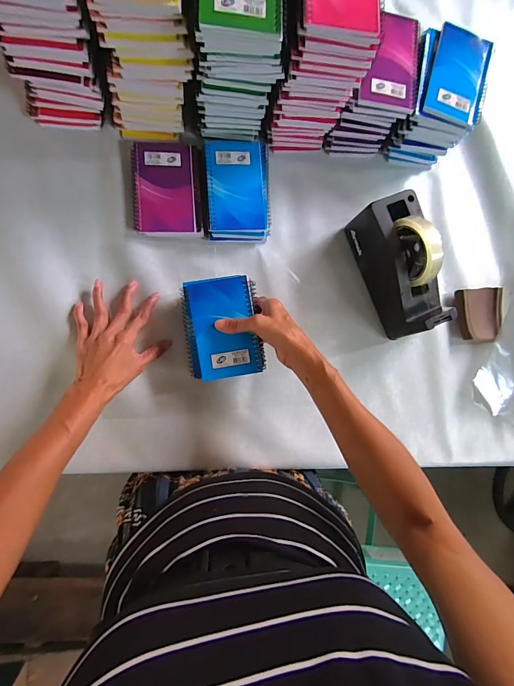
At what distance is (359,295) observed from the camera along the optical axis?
0.566m

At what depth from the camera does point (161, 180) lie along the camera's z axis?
1.624 feet

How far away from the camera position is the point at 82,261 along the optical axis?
49.1 cm

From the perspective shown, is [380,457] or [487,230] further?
[487,230]

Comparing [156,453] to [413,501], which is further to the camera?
[156,453]

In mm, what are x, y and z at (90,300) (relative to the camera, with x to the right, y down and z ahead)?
(-234, -59, 481)

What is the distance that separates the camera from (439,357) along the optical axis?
0.588 m

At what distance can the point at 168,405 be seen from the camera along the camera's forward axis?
0.499m

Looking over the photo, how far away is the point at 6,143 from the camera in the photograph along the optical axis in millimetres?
481

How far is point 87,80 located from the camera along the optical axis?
1.384ft

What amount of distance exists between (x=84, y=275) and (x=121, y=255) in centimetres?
5.9

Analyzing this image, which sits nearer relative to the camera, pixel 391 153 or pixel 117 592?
pixel 117 592

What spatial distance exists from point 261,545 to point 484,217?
64.1cm

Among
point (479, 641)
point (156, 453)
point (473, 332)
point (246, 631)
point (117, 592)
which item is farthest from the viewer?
point (473, 332)

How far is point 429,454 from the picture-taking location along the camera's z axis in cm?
57.1

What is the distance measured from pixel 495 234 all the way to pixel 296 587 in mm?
657

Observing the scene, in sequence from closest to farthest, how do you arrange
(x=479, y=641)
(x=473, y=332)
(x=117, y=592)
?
(x=479, y=641)
(x=117, y=592)
(x=473, y=332)

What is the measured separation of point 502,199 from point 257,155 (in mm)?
454

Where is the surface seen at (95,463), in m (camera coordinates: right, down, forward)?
(-0.227, 0.169, 0.479)

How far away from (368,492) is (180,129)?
0.543m

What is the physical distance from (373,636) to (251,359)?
0.302 m

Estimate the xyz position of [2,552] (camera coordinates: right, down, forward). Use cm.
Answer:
(-23.0, 19.0, 30.9)

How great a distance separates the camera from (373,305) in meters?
0.564
